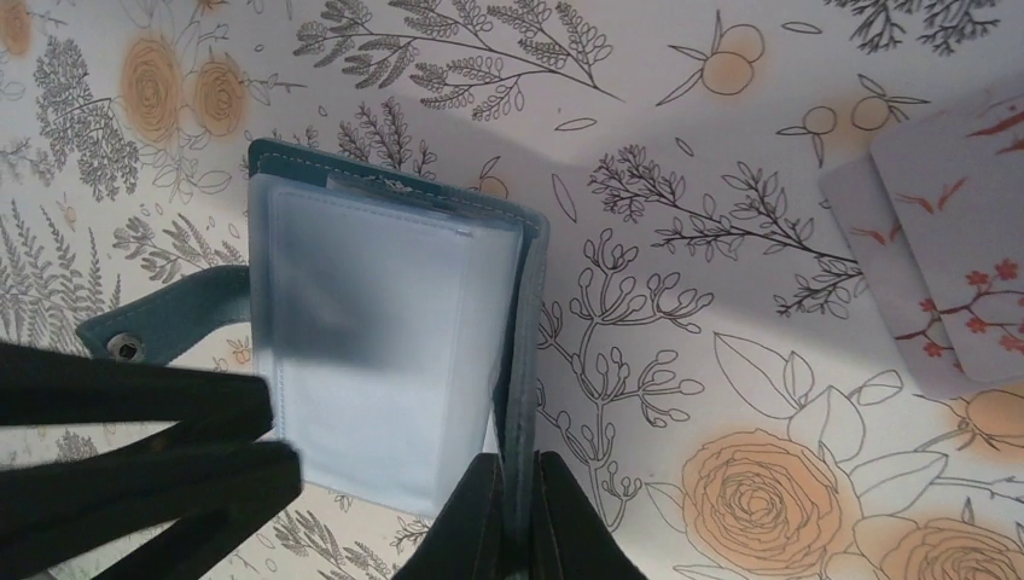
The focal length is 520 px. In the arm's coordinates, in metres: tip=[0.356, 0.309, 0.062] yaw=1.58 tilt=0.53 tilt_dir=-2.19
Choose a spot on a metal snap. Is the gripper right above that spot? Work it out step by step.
Metal snap: pixel (122, 347)
Where the gripper would land: (608, 393)
Gap right in the picture ≈ -0.102 m
Gap up in the picture ≈ 0.019 m
Picture right, in the arm's axes = (cos(yaw), sin(yaw)) = (cos(1.58), sin(1.58)) = (-0.009, 1.000)
Picture up, in the arm's axes = (-sin(yaw), cos(yaw)) = (-1.000, -0.009)
Move = gap right × picture right + gap up × picture up = -0.102 × (-0.009, 1.000) + 0.019 × (-1.000, -0.009) = (-0.018, -0.102) m
New position = tip + move = (0.356, 0.309) + (-0.018, -0.102) = (0.338, 0.207) m
Distance to move = √((-0.018)² + (-0.102)²) = 0.104 m
Lined up (within 0.02 m)? 0.104 ≥ 0.02, so no
